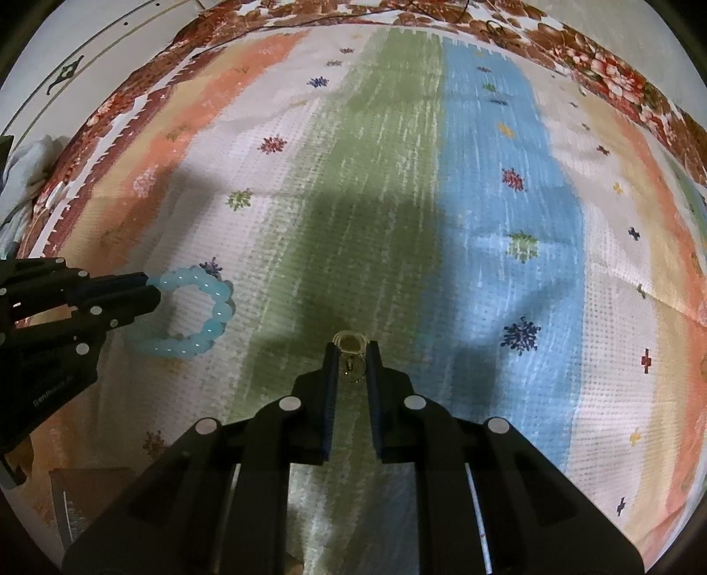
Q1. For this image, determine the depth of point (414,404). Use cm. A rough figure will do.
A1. About 8 cm

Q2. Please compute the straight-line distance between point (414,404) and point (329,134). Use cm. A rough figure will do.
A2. About 20 cm

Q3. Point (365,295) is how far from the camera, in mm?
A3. About 144 mm

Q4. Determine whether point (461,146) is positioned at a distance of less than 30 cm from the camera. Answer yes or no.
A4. Yes

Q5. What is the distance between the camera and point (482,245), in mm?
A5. About 149 mm

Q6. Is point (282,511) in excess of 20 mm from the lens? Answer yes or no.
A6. Yes

